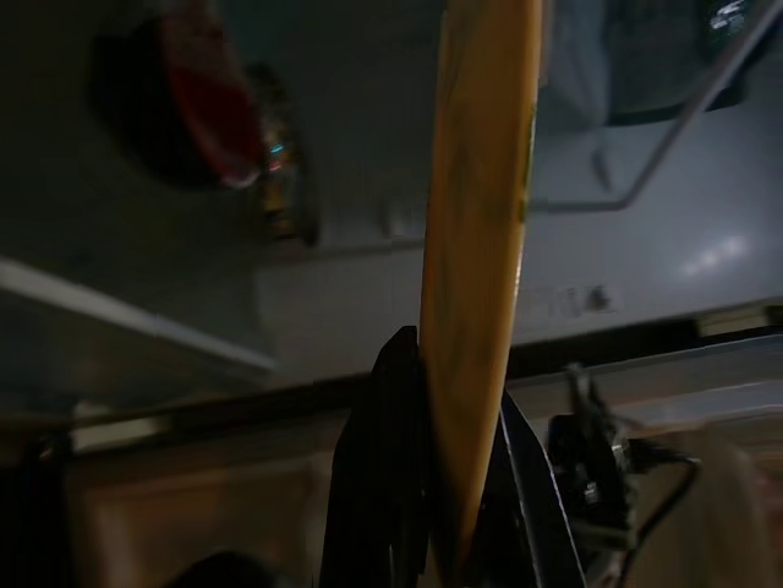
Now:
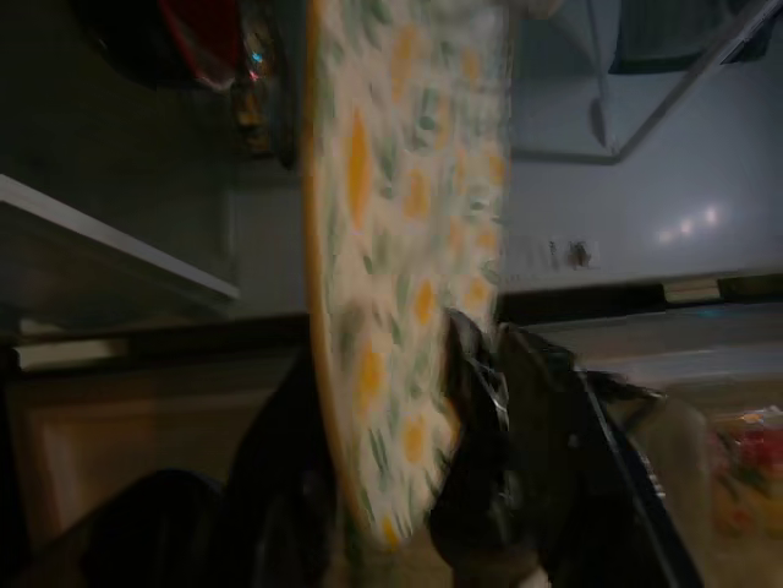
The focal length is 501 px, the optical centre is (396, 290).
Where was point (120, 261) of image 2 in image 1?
[162, 345]
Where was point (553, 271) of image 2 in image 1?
[574, 317]
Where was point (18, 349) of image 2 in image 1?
[72, 433]
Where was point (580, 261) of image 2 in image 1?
[600, 305]
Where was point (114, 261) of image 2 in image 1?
[157, 345]
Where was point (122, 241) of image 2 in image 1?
[164, 327]
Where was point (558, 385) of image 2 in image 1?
on the gripper
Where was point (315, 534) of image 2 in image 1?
on the gripper
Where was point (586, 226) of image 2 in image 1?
[602, 271]
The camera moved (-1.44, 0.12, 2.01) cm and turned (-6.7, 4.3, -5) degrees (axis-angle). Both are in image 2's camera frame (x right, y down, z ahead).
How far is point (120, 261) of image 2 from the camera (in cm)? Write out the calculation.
In image 1: (162, 345)
Lens distortion: small
Corrected for the turn = (162, 345) rotated by (6.7, -4.3, 5) degrees = (114, 264)
Shift in x = 114 − 120 = -6 px, too small to triangulate
Estimated depth ≈ 32.7 cm
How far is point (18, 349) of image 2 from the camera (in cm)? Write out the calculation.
In image 1: (72, 433)
Lens distortion: small
Corrected for the turn = (72, 433) rotated by (6.7, -4.3, 5) degrees = (15, 346)
Shift in x = 15 − 18 = -3 px, too small to triangulate
Estimated depth ≈ 47.3 cm
